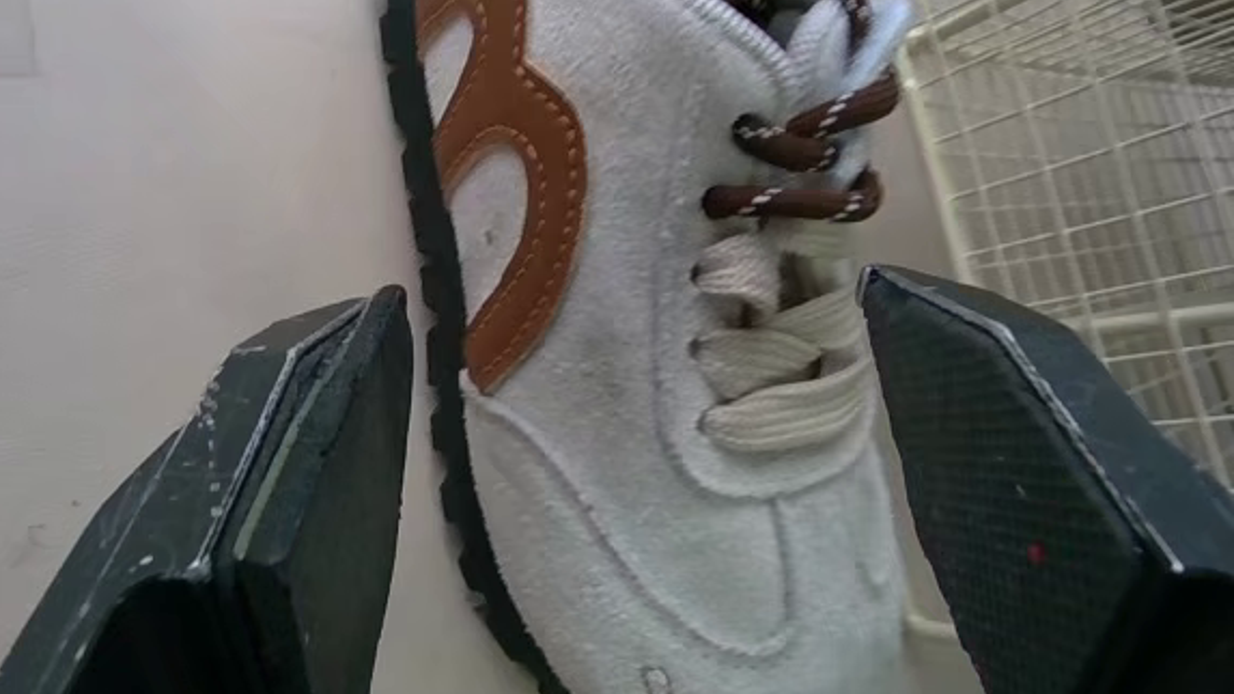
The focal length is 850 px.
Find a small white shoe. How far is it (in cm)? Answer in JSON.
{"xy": [629, 281], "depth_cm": 13.5}
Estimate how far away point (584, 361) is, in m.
0.138
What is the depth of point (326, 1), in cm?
18.4
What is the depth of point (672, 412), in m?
0.133
